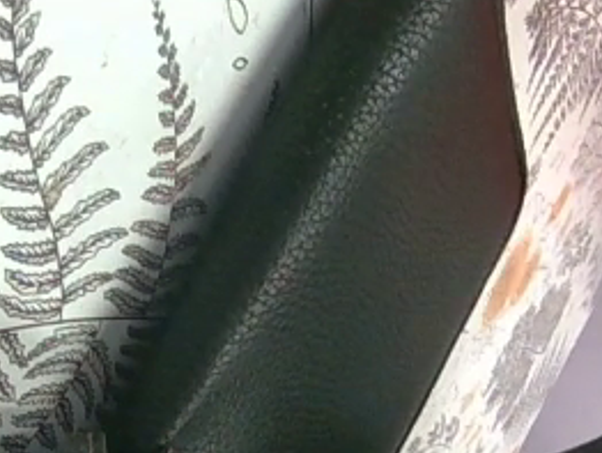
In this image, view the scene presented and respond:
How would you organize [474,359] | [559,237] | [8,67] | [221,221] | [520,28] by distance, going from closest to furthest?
1. [8,67]
2. [221,221]
3. [520,28]
4. [474,359]
5. [559,237]

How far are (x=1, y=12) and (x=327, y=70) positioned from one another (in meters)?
0.07

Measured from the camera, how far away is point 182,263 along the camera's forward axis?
16.6cm

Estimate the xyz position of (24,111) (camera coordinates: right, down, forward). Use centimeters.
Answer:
(-3.6, -1.5, 11.6)

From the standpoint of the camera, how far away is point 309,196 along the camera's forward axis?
16.1 centimetres

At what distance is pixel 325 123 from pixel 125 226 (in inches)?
1.59

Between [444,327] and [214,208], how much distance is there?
0.311 ft

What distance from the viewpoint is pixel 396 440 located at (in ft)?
0.78

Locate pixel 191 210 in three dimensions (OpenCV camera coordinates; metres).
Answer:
(-0.019, -0.003, 0.162)

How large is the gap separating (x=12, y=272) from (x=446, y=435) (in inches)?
14.62

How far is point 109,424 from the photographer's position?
0.15 m

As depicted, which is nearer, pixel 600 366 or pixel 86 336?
pixel 86 336

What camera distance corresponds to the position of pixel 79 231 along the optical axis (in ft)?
0.44

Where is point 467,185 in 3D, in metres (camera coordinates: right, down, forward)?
(0.038, -0.009, 0.222)

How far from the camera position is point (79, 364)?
0.15m

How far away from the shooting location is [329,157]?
0.535 feet

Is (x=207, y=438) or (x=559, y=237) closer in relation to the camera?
(x=207, y=438)

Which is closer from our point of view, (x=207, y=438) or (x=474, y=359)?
(x=207, y=438)

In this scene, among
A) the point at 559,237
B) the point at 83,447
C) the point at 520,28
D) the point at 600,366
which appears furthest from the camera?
the point at 600,366

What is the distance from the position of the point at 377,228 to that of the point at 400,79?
0.03m

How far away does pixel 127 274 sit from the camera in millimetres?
151

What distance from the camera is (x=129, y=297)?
15.4cm

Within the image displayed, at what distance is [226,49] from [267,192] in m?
0.02
